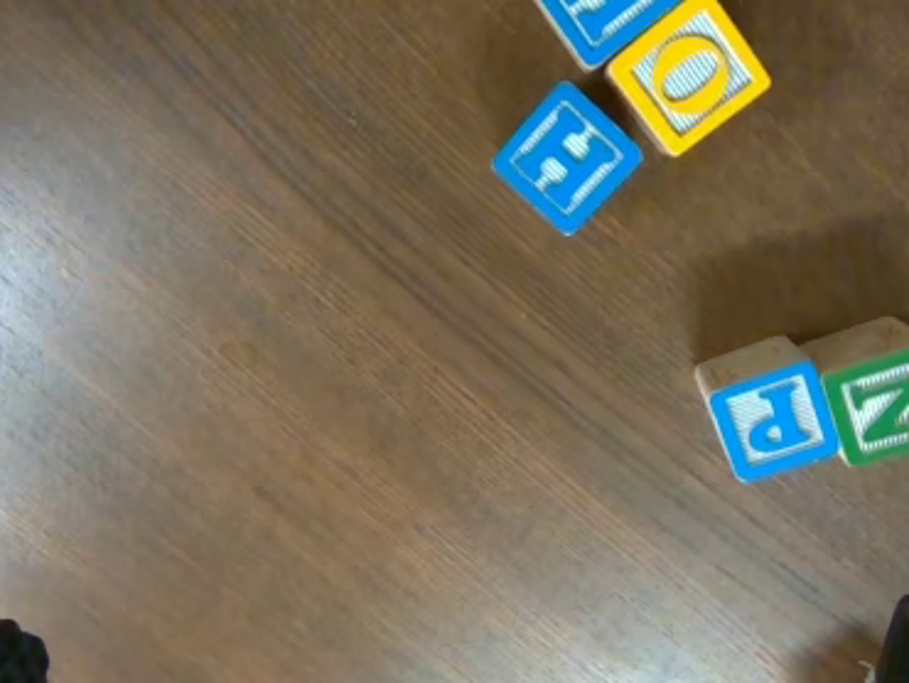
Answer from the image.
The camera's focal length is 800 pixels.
**How much jaw opening does the blue-faced wooden letter cube at (566,160) require? Measure in cm. No need to be exact.**
3

